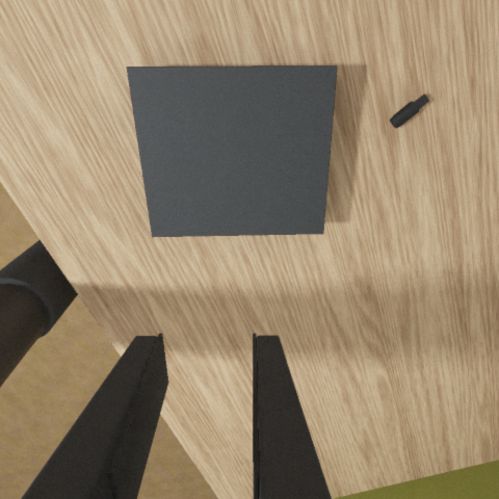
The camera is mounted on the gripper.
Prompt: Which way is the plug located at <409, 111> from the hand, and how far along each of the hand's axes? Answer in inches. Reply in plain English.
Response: Along the gripper's own axes, the plug located at <409, 111> is offset from the fingertips by 6.4 in to the right, 1.5 in up and 11.5 in forward.

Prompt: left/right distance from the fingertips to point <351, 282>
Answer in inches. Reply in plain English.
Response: Taken left-right from the claw, point <351, 282> is located 5.2 in to the right.

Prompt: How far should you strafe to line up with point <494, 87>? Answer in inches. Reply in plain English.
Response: The horizontal offset in the image from the tool tip to point <494, 87> is 9.7 in to the right.

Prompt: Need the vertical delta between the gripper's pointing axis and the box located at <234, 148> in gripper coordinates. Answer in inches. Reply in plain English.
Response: For the arm to point straight at the box located at <234, 148>, its up/down shift in the gripper's own frame is 0.3 in up.

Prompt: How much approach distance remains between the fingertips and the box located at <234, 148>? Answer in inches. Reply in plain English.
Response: Measured along the approach axis, the fingertips are short of the box located at <234, 148> by 10.2 in.

